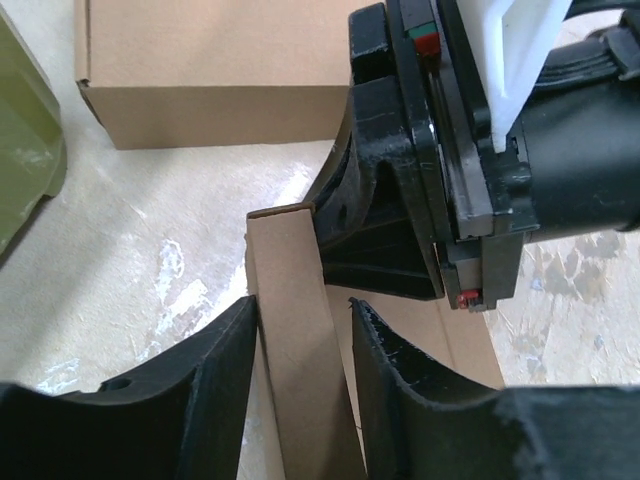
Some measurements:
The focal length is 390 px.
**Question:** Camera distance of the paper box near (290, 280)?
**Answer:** About 13.3cm.

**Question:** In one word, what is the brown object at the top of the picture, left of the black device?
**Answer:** Box

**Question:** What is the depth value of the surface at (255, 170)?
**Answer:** About 23.3cm.

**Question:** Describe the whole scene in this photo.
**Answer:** Two black gripper fingers reach in from the bottom edge around a narrow brown cardboard box. A bulky black mechanical device with small red parts and a white pointed piece comes in from the right, close to the box. Another brown box lies at the top and a green object is at the left edge, all on a pale, worn, speckled surface.

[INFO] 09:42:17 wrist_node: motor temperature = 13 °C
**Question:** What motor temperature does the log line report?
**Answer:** The log line reports a motor temperature of 13 °C.

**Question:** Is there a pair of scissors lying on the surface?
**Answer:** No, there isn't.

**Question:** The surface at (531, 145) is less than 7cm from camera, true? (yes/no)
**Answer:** No.

